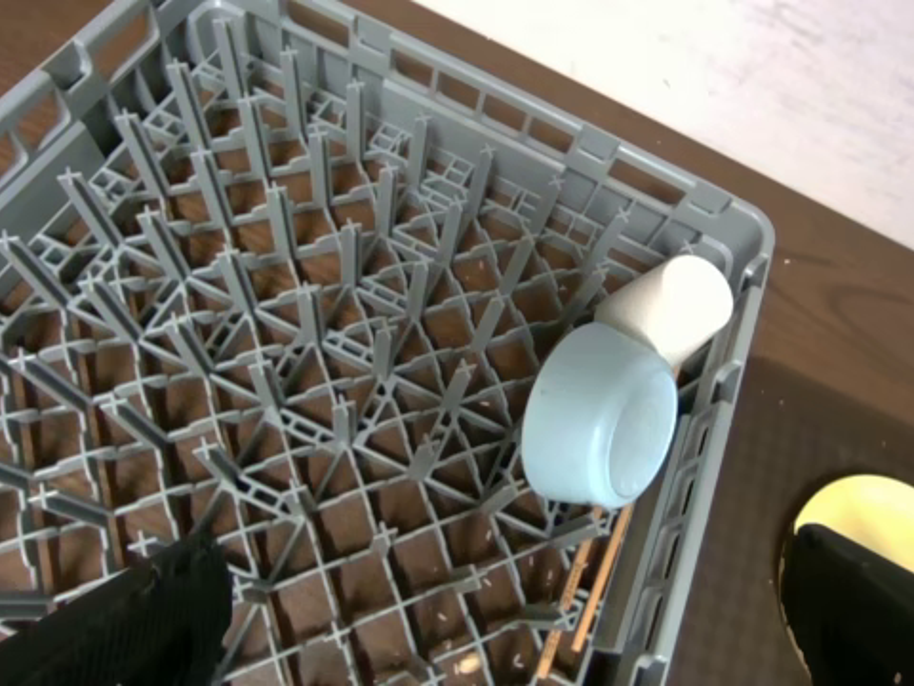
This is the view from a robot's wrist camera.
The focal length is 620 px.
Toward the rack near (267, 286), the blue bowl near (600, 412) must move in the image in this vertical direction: up.
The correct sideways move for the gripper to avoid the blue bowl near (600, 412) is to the left.
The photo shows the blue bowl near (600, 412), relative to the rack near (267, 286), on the right.
